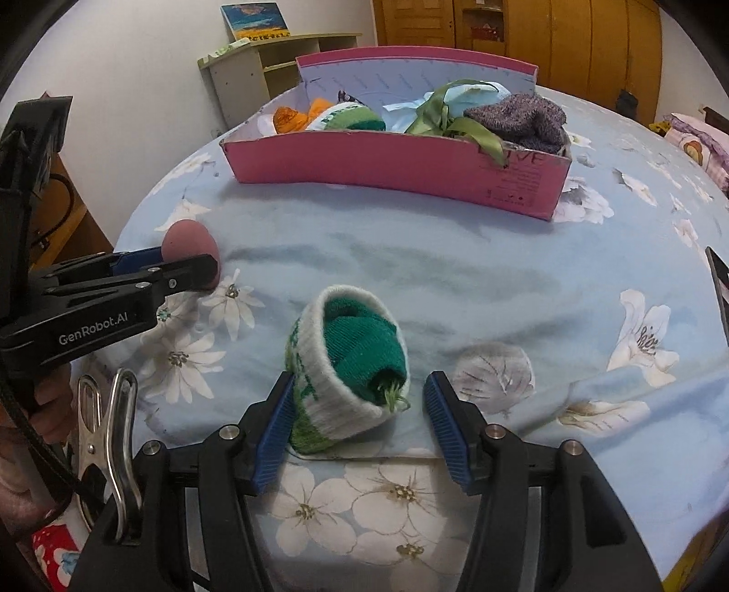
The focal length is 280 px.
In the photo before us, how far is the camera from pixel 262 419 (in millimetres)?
81

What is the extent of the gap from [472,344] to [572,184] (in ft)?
0.589

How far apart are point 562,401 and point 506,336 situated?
0.135ft

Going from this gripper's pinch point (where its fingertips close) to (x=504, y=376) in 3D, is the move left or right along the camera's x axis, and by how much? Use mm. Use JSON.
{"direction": "right", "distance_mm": 60}

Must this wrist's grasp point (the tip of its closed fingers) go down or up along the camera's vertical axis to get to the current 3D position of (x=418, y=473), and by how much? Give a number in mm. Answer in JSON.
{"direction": "down", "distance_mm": 26}

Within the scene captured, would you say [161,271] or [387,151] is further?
[387,151]

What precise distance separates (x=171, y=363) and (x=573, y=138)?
0.488 m

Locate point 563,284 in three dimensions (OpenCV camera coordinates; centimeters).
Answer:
(10.9, -1.2, 12.7)

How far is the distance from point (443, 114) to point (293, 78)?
197.0 centimetres

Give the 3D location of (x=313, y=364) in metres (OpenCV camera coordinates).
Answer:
(-0.016, 0.018, 0.083)

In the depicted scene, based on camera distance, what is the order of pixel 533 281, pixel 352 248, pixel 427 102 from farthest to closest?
pixel 427 102
pixel 352 248
pixel 533 281

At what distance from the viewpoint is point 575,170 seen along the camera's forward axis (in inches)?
7.24

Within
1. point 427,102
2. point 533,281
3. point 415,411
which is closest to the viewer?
point 415,411

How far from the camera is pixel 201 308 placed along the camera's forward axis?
14.8cm

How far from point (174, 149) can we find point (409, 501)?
1.604 meters

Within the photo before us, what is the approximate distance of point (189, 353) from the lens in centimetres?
13.0

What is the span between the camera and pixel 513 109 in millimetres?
156

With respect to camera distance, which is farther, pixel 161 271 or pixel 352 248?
pixel 352 248

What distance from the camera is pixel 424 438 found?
9.6cm

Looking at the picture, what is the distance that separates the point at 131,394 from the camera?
0.332 ft

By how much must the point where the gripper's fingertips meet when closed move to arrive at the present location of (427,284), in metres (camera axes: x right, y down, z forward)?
(0.030, -0.047, 0.011)

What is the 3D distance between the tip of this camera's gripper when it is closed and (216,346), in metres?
0.081

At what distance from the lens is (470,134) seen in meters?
0.138

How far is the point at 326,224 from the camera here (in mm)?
174

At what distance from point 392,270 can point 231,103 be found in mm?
1572

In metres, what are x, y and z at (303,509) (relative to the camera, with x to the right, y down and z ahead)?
(-0.021, 0.071, 0.077)

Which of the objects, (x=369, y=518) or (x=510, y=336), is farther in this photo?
(x=510, y=336)
